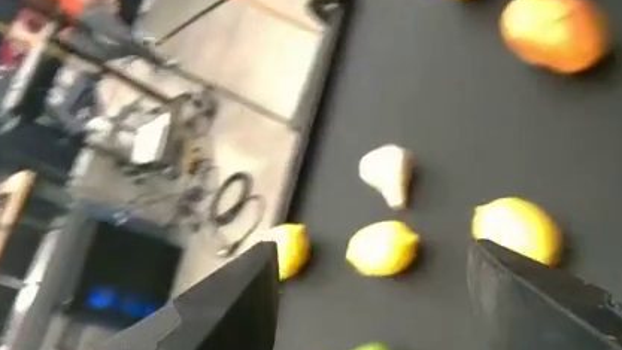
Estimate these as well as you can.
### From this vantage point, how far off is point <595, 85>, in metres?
0.41 metres.

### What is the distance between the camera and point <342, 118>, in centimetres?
65 centimetres.

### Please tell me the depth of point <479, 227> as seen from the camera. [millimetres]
390 millimetres.

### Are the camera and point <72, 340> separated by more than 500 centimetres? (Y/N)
N.

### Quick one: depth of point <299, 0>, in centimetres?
293 centimetres.

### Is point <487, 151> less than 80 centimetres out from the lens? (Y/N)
Y.

